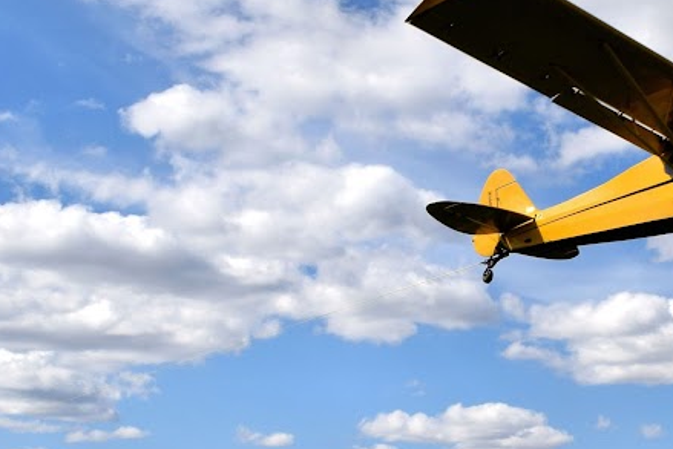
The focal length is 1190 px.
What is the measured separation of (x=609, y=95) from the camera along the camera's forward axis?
2767 centimetres

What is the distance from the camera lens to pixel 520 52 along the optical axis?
2620 centimetres

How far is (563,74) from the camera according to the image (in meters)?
26.9

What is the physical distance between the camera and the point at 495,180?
126ft

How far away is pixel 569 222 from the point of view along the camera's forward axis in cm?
3131

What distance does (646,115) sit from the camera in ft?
90.2

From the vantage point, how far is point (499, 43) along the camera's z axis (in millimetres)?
25782

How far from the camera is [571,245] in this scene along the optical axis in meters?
31.6
